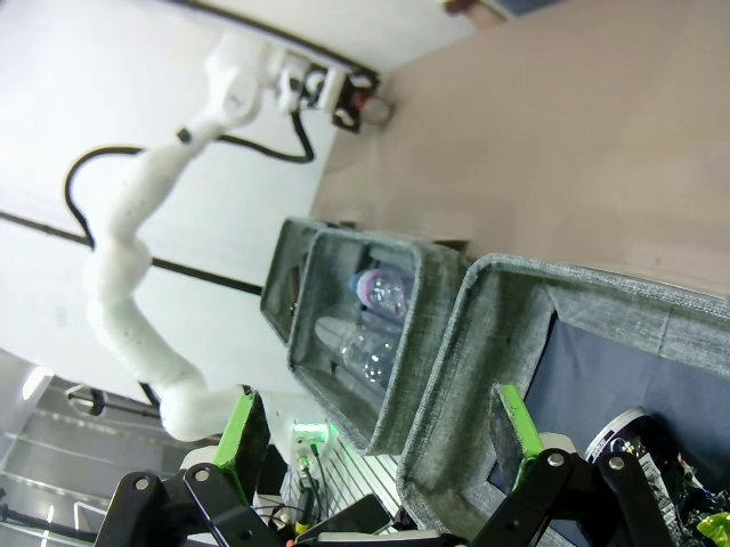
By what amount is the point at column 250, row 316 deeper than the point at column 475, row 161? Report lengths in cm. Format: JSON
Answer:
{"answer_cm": 99.7}
